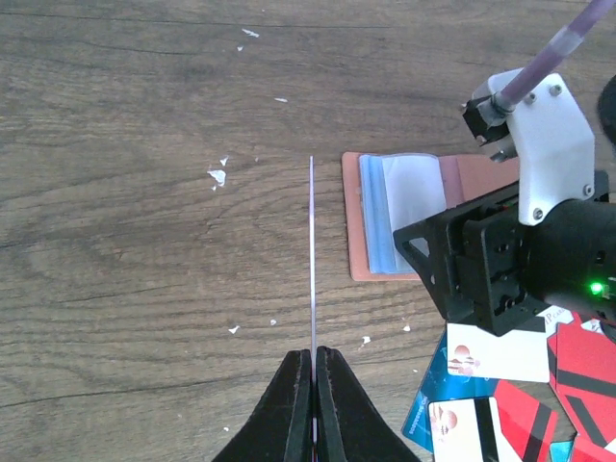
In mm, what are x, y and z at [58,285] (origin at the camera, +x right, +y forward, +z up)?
(-166, 244, -33)

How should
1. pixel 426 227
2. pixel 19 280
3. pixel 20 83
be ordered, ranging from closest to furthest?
pixel 426 227 → pixel 19 280 → pixel 20 83

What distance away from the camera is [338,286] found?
11.02 inches

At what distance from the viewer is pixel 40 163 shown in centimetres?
26.4

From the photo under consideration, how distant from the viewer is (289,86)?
32.1 cm

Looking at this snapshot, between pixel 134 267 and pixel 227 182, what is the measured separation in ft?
0.294

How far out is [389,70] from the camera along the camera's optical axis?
0.346 meters

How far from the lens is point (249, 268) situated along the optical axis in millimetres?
271

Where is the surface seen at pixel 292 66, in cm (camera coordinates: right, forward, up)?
(-1.7, 32.7, 14.6)

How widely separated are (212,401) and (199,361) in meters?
0.027

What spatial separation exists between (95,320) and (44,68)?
0.196m

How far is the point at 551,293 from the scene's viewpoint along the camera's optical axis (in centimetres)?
18.3

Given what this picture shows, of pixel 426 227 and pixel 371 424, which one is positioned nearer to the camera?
pixel 371 424

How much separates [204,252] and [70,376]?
111 millimetres

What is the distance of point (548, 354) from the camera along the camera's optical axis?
11.63 inches

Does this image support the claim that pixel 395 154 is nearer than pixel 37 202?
No

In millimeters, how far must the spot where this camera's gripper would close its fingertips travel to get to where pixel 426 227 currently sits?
139

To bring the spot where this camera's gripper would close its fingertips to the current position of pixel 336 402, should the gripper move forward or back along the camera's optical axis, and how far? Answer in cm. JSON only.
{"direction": "back", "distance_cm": 3.0}

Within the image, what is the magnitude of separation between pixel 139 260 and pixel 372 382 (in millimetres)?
183

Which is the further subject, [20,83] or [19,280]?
[20,83]

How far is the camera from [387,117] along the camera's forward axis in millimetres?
331

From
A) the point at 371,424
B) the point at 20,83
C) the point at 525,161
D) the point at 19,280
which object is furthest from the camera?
the point at 20,83

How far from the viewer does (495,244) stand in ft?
0.615

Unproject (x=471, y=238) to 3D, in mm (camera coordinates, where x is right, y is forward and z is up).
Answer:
(80, 189, -2)

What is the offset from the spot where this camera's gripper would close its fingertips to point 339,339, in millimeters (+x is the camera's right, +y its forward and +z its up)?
(19, 174, -40)

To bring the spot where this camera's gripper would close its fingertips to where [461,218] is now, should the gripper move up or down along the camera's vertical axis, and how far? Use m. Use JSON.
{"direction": "up", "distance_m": 0.043}

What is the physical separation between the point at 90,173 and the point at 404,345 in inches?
10.21
